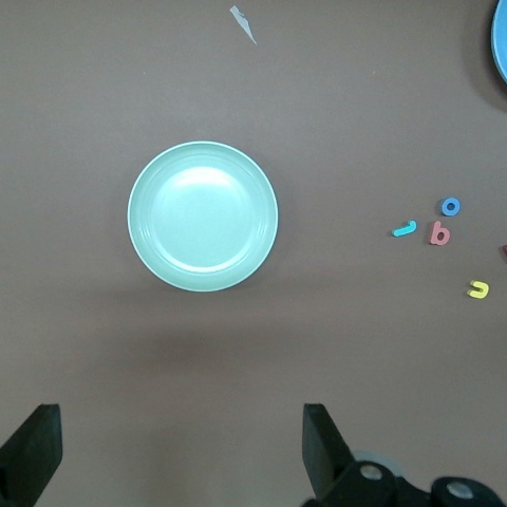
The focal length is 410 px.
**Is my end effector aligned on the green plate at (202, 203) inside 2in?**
No

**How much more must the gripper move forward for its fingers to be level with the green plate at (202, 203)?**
About 401mm, forward only.

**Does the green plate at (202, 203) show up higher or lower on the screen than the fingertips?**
In the frame, the green plate at (202, 203) appears higher than the fingertips.

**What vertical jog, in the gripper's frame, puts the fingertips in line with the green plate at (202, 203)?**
It's 102mm up in the gripper's frame.

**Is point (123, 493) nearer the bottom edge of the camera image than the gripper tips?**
Yes.

